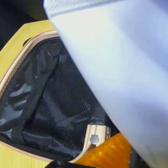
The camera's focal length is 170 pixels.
1. Quick one: depth of the white squeeze tube at pixel (141, 63)? I need it in centimetres. Format: JSON
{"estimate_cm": 4.9}
2. how far away is the open suitcase at pixel (39, 105) from the camera in this shot
I need it in centimetres. Format: JSON
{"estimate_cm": 29.5}
3. What distance is pixel (153, 139) from the camera at? I need it in centimetres. Format: JSON
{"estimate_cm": 8.0}
4. dist the open suitcase at pixel (39, 105) to pixel (52, 95)? I need it in centimetres. Format: JSON
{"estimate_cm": 3.2}
5. Let me know the depth of pixel (79, 133). I need it in centimetres. Format: JSON
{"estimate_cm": 23.7}
6. Which of pixel (52, 95) and pixel (133, 25) is at the front, depth-wise? Format: JSON
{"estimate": "pixel (133, 25)"}
7. How far off is pixel (167, 128) from whoever took this picture? I need it in centimetres. Format: JSON
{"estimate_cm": 7.2}
